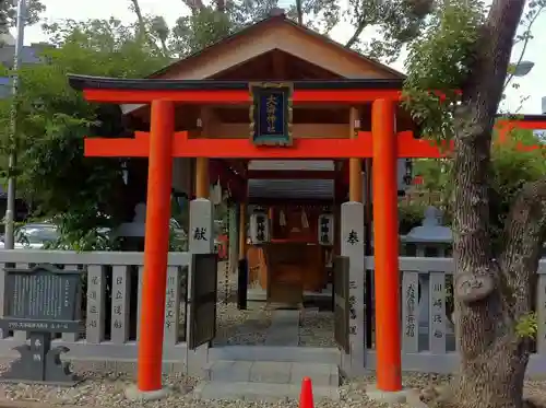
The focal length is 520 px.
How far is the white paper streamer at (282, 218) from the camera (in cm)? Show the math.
Edge pixels: (282, 209), (282, 226)
Actual span ≈ 38.8 cm
Span in pixels = 226 - 209 = 17 px
Depth = focal length · actual span / span in pixels = 520 · 38.8 / 17 = 1186.8 cm
